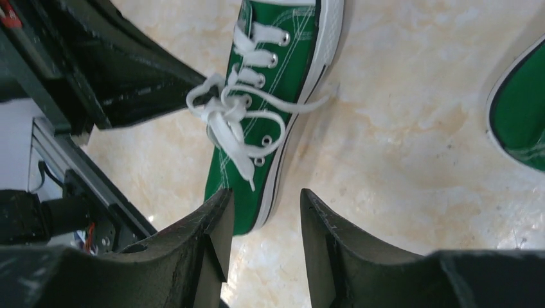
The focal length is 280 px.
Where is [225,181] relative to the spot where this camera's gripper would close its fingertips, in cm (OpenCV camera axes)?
(-3.3, 0.0, 7.0)

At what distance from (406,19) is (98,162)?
1.624 feet

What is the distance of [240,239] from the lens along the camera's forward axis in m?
0.300

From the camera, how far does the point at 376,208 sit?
0.216 m

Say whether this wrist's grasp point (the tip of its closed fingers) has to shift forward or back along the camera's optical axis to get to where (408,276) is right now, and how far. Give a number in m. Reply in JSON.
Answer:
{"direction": "back", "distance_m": 0.109}

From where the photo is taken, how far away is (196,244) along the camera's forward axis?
0.256 feet

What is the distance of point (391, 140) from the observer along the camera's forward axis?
0.673 ft

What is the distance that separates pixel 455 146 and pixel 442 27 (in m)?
0.079

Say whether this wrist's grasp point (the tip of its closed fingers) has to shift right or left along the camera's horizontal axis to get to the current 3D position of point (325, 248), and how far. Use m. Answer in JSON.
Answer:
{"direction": "right", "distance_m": 0.019}

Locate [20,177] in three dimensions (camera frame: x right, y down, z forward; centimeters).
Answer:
(-61.0, 5.2, 66.5)

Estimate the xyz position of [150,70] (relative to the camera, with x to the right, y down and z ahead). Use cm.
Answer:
(-8.2, -5.7, 18.6)

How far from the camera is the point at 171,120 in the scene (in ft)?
1.150

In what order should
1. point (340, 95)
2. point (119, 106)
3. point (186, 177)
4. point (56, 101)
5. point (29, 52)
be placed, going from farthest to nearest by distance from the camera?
point (186, 177)
point (340, 95)
point (119, 106)
point (56, 101)
point (29, 52)

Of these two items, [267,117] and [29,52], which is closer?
[29,52]

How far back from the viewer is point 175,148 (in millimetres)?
351

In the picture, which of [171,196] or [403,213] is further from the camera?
[171,196]

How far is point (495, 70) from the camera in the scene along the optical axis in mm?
168

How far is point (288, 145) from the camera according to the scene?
0.256 meters

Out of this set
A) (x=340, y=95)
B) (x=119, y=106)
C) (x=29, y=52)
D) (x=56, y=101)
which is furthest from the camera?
(x=340, y=95)

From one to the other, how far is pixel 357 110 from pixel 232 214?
13.2cm

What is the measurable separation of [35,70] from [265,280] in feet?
0.829

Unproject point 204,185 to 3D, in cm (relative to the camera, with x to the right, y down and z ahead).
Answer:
(-8.0, 3.5, 32.6)

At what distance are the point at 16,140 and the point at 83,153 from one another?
0.862 feet

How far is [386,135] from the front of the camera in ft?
0.678

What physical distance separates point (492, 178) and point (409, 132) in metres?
0.057

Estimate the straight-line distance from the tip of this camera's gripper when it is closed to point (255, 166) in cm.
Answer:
7.9

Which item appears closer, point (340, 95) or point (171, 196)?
point (340, 95)
